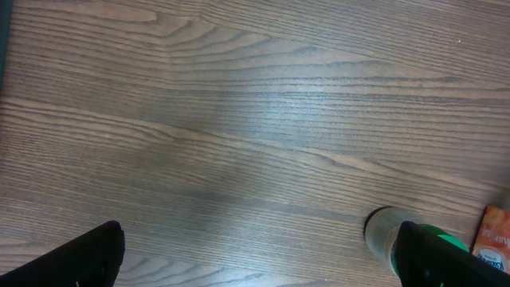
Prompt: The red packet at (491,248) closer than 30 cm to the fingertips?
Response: nope

